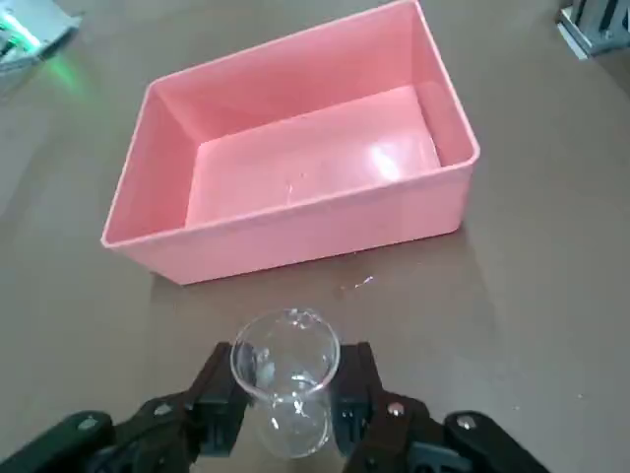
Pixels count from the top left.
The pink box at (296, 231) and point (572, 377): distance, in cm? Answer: About 23.5 centimetres.
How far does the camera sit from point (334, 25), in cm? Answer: About 41.0 centimetres.
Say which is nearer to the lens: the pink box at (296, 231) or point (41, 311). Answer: The pink box at (296, 231).
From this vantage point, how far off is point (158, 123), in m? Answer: About 0.449 metres.
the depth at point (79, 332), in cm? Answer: About 41.9 centimetres.
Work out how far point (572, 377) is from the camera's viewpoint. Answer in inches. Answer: About 10.7 inches.
